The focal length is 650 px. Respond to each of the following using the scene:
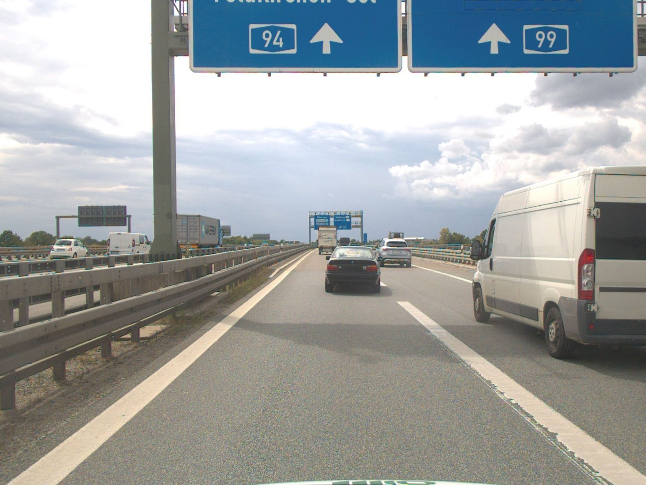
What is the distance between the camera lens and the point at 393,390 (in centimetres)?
666

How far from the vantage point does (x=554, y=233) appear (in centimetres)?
893

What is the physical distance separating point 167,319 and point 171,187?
12.5 feet

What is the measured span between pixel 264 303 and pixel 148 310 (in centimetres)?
681

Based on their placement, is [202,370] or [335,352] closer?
[202,370]

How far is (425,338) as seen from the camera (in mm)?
10452

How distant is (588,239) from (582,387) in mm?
1829

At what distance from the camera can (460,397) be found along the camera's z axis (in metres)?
6.45

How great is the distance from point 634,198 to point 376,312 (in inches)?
300

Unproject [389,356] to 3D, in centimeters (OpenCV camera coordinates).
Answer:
(90, 146, 876)

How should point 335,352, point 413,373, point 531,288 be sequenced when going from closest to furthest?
point 413,373 → point 335,352 → point 531,288

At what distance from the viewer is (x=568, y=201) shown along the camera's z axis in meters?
8.51

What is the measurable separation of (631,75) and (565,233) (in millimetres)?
8113

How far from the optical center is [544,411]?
593 centimetres

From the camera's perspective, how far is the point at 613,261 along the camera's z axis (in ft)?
25.0

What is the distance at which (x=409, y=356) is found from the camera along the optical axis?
342 inches

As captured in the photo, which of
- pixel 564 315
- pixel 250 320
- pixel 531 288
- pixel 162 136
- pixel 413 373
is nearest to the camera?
pixel 413 373

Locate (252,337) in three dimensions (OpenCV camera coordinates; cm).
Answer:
(-113, 144, 1045)

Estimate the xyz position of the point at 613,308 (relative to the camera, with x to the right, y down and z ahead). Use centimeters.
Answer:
(326, 70, 718)

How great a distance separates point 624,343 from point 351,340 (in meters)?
4.33

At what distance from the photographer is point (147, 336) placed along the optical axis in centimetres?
1052

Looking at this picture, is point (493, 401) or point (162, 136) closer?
point (493, 401)

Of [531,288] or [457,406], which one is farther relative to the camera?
[531,288]
